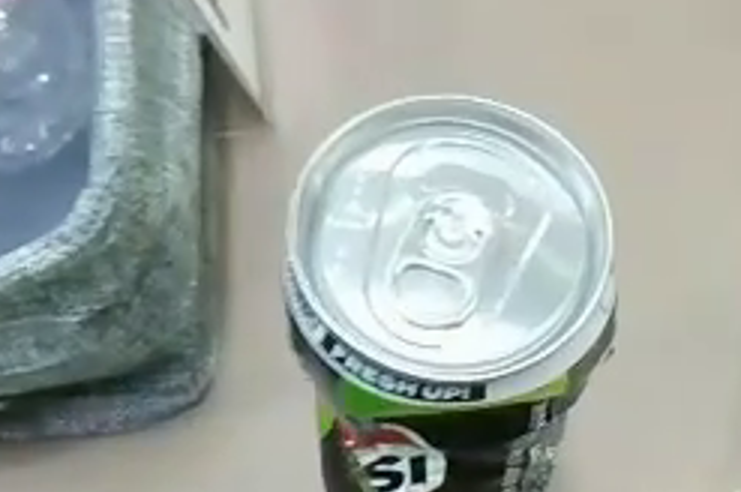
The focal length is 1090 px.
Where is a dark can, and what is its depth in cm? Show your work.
Position in the image: (448, 223)
Edges: (292, 333), (610, 333)
Size in the image = 610 − 292 = 318 px
Physical size ≈ 5.1 cm
Depth = focal length × physical size / size in the image = 1090 × 5.1 / 318 = 17.5 cm
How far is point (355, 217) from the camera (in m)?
0.18
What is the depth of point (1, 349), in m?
0.23
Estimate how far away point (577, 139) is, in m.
0.33
